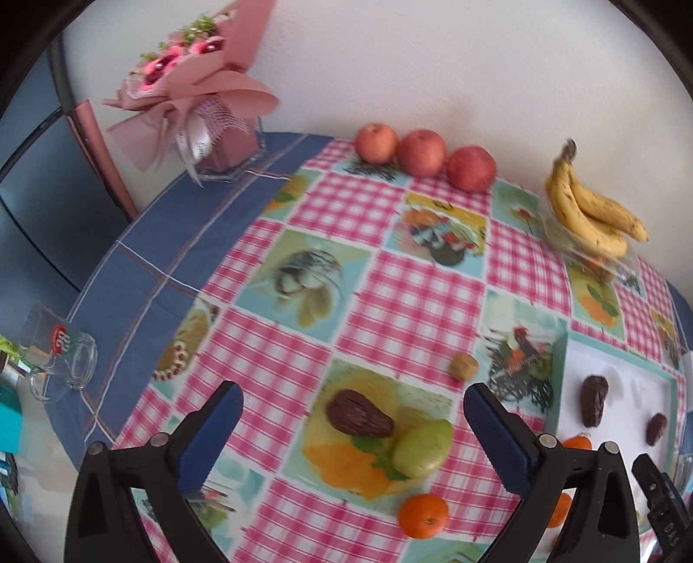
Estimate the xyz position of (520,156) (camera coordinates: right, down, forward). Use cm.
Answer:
(28.1, -24.7, 32.4)

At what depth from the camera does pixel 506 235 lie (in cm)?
29.9

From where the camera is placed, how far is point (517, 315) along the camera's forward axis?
9.59 inches

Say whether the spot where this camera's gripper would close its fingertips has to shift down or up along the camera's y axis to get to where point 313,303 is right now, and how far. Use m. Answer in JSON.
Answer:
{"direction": "up", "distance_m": 0.036}

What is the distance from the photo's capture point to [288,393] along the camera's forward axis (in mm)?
217

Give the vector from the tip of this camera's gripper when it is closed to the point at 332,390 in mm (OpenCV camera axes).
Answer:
(-16, 38, 88)

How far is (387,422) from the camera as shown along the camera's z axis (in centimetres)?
18.8

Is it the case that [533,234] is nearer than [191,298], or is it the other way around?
[191,298]

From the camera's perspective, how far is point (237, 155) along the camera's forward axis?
1.211 feet

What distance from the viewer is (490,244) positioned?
0.950 feet

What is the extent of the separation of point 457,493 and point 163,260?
1.426 feet

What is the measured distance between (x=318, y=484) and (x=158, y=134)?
1.548 feet

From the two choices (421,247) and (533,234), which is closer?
(421,247)

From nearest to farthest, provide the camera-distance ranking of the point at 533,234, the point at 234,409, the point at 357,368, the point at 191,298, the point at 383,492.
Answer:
the point at 234,409
the point at 383,492
the point at 357,368
the point at 191,298
the point at 533,234

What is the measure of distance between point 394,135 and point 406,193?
109mm

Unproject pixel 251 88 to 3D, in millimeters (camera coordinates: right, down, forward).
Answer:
(-113, -245, 210)

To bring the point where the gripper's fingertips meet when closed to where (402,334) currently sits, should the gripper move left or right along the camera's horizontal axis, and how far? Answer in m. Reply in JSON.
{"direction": "right", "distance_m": 0.047}

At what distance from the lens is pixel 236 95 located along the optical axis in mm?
218

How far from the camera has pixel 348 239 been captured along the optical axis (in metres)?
0.297

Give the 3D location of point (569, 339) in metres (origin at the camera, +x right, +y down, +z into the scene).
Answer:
(0.229, 0.036, 0.208)

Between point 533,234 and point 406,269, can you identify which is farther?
point 533,234

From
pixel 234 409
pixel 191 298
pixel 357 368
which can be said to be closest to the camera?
pixel 234 409

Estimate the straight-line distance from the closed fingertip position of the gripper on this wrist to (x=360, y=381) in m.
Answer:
0.097

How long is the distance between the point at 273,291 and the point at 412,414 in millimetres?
181

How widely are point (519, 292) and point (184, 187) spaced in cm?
55.6

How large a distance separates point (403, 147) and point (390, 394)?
0.330 metres

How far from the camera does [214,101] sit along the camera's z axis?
0.239m
